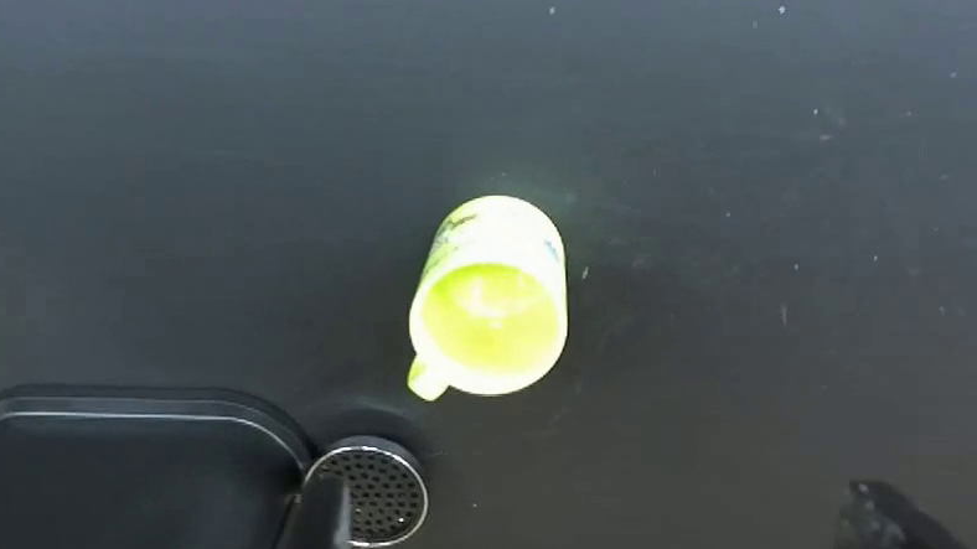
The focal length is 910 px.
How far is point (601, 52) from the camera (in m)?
0.509
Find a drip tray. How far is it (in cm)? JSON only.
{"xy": [384, 491], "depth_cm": 66.3}
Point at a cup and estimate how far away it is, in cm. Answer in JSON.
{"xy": [490, 296], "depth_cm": 53.6}
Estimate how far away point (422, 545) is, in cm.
72.8
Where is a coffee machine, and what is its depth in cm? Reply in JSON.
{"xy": [63, 528], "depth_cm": 56.3}
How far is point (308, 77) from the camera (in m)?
0.536
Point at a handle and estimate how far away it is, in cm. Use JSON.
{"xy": [427, 382], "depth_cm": 54.4}
